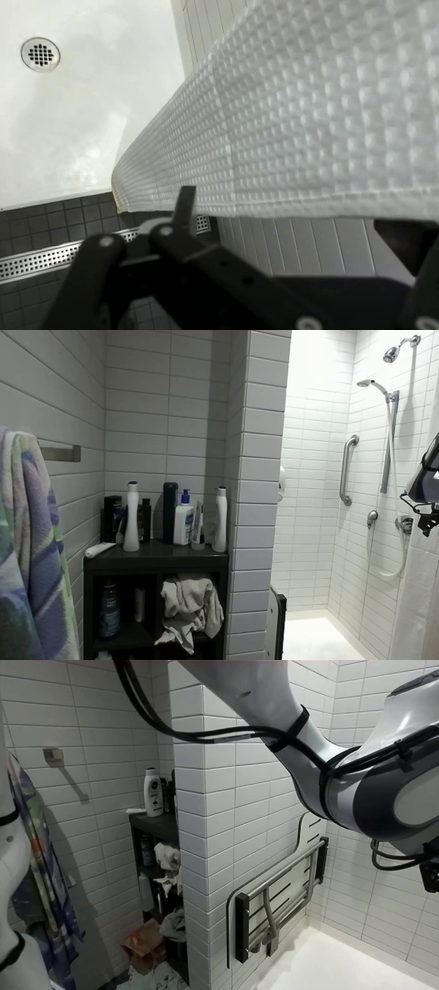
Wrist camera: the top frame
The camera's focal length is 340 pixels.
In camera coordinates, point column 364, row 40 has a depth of 5.5 inches.
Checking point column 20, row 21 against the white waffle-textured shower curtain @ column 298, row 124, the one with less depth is the white waffle-textured shower curtain @ column 298, row 124.
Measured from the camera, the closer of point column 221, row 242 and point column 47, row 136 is point column 47, row 136.
